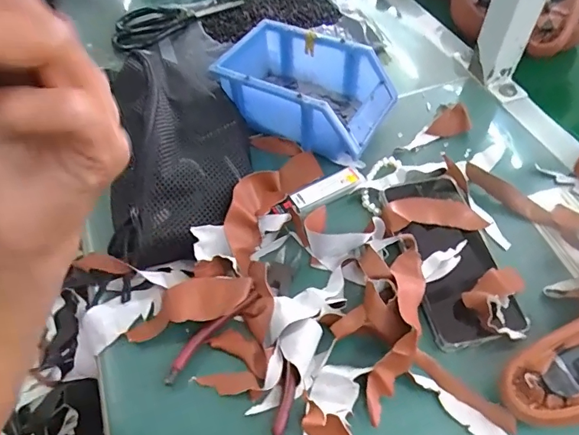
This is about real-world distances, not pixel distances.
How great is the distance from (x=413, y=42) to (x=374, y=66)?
21.8 centimetres

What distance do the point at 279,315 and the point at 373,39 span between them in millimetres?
460

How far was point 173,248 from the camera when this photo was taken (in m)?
0.397

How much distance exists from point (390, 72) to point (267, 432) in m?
0.502

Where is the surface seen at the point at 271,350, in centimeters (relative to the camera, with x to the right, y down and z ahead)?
(-1.4, 10.2, 33.9)

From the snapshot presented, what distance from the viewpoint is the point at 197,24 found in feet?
2.200

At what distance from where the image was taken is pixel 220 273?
0.387 m

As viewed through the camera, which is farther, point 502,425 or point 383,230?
point 383,230

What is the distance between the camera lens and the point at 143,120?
1.364ft

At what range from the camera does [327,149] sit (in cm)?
48.7

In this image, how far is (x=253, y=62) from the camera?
554mm

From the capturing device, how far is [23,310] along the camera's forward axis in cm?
21.7

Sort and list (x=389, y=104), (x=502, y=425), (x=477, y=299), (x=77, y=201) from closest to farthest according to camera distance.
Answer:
1. (x=77, y=201)
2. (x=502, y=425)
3. (x=477, y=299)
4. (x=389, y=104)

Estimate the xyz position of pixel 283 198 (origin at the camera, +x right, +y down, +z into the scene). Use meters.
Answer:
(-0.006, -0.018, 0.436)

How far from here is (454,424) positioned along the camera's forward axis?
32.3cm

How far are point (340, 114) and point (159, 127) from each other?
210 mm

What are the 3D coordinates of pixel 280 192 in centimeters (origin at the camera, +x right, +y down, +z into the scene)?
(-0.9, -2.4, 43.1)

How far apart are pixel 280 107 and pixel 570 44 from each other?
18.26 inches

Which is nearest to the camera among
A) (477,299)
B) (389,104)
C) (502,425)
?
(502,425)

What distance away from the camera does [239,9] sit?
0.662 meters

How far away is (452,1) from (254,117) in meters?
0.409

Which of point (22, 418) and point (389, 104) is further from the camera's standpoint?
point (22, 418)

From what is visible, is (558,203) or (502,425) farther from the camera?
(558,203)
